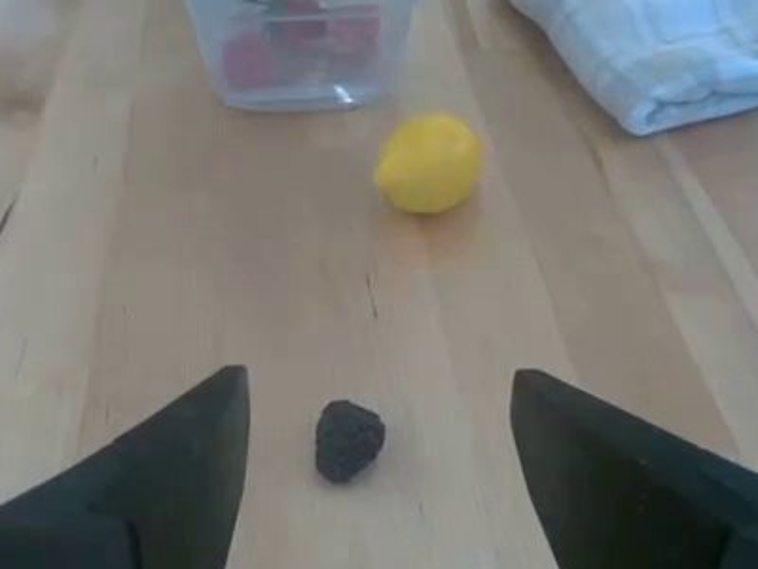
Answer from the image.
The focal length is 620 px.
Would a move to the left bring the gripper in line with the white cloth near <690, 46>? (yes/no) No.
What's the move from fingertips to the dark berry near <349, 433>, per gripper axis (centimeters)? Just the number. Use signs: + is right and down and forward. -0.1, +5.6, +8.5
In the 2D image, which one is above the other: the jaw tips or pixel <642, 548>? The jaw tips.
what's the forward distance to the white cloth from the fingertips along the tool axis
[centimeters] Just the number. 23.5
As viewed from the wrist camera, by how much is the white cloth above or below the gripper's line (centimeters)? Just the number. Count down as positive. -7.2
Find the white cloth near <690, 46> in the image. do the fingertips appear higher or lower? Lower.
